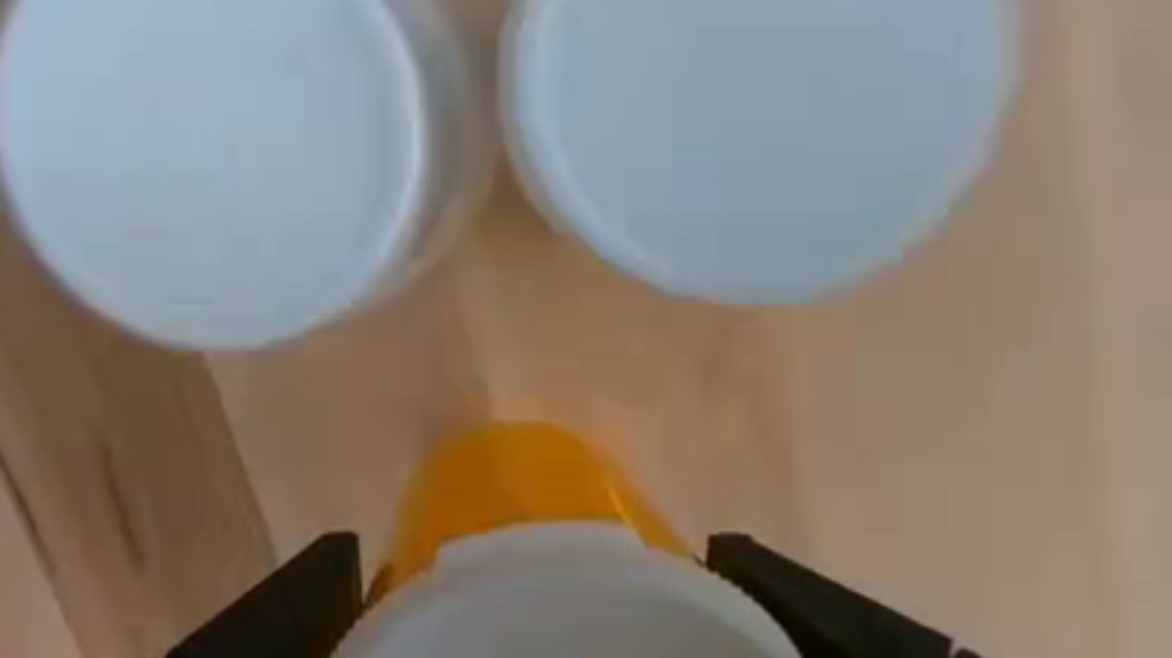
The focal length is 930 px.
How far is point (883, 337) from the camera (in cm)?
14.2
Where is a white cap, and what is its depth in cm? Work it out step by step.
Location: (765, 33)
Opposite edges: (507, 97), (1006, 97)
Apparent span = 1006 - 507 = 499 px
True span: about 3.7 cm
Depth = focal length * true span / apparent span = 930 * 3.7 / 499 = 6.9 cm
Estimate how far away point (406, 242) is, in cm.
7.7
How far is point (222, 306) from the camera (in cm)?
7.7
